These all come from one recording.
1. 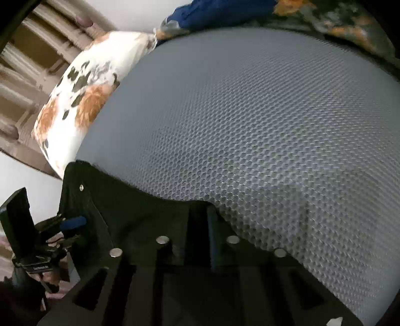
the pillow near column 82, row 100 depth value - 35.9cm
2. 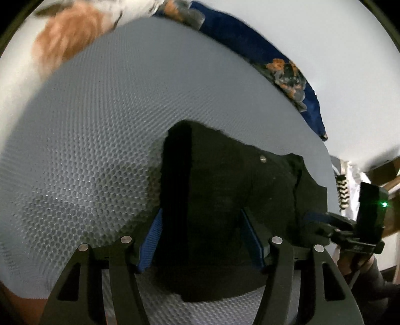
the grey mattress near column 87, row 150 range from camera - 10.6cm
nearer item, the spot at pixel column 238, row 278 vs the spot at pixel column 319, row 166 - The spot at pixel column 238, row 278
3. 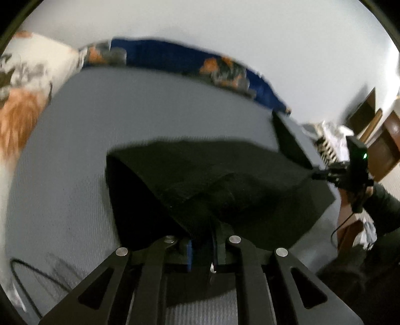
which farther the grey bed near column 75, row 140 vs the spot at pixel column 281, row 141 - The spot at pixel column 281, row 141
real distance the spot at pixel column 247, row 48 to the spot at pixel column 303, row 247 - 74.9cm
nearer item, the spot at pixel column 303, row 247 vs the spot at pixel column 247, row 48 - The spot at pixel column 303, row 247
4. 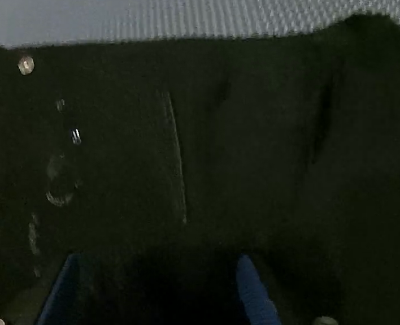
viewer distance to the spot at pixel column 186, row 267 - 15.8cm
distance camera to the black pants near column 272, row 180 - 16.1cm
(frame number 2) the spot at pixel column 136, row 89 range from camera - 15.2cm
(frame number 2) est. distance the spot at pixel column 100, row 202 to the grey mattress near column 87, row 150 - 4.6cm
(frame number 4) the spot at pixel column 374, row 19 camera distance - 15.5cm
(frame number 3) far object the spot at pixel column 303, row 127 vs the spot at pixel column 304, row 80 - The spot at pixel column 303, row 127
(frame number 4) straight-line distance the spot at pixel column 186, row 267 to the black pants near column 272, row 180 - 5.7cm
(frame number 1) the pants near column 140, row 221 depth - 14.7cm
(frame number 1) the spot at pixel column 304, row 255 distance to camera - 8.4cm
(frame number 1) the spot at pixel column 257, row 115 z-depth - 14.0cm
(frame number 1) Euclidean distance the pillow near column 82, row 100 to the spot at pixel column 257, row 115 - 52.0cm
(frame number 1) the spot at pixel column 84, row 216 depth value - 17.8cm
